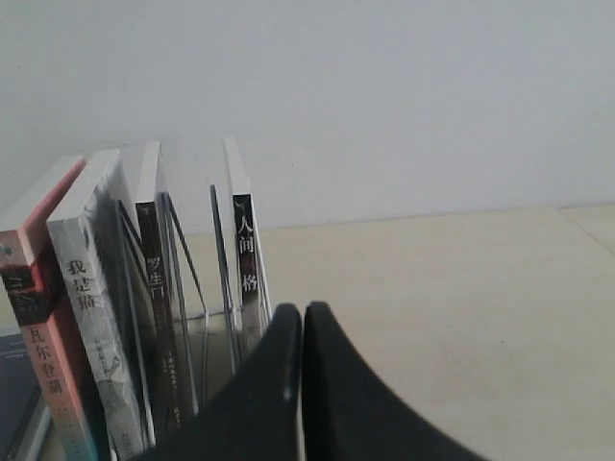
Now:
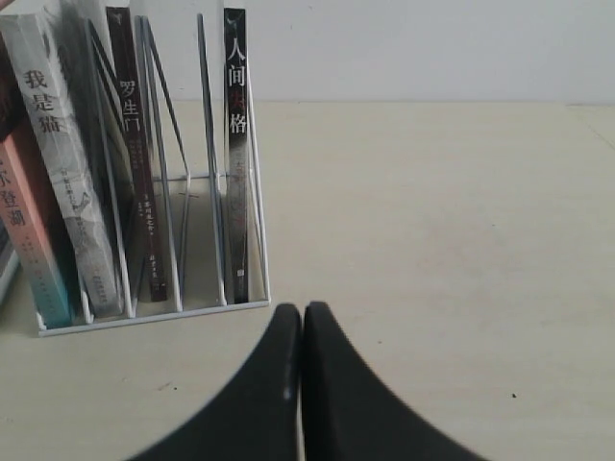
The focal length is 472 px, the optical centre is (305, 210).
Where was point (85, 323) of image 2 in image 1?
out of view
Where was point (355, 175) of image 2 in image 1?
[363, 298]
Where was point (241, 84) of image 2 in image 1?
[251, 250]
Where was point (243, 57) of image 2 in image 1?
[251, 229]
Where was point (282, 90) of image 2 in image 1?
[289, 218]
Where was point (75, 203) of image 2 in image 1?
[106, 367]
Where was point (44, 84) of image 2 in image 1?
[83, 270]
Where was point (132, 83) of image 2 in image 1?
[157, 258]
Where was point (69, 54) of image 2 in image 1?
[103, 236]
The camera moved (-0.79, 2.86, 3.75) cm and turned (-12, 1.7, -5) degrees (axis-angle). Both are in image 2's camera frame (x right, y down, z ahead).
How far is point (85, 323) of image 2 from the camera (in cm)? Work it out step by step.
In image 1: out of view, so can't triangulate
Depth ~ 34.0 cm
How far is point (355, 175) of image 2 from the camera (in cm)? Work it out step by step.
In image 1: (363, 298)
Lens distortion: small
Without the rotation = (363, 298) rotated by (12, -1.7, 5) degrees = (344, 202)
Disparity in y = 202 - 175 = 27 px
Pixels from centre = 202 - 210 = -8 px
Depth = (focal length * move down - pixels from centre * move ahead) / disparity = (472 * 2.86 - (-8) * 3.75) / 27 = (1349.92 - (-30)) / 27 = 1379.92 / 27 = 51.1 cm
